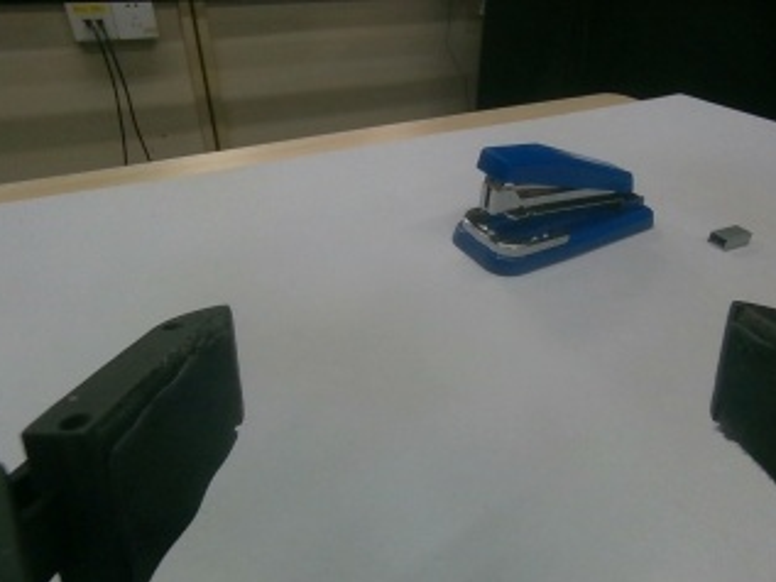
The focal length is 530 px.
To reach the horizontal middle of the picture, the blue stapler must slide left.
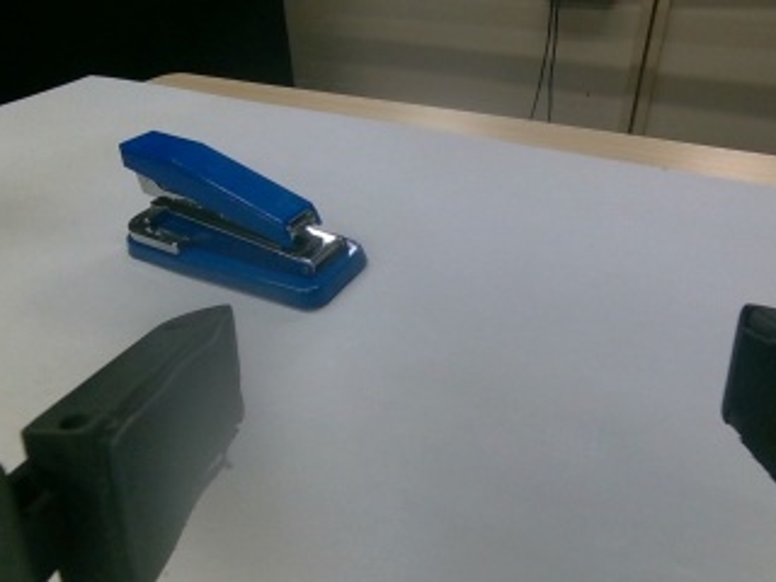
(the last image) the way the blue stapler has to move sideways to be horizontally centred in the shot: right.
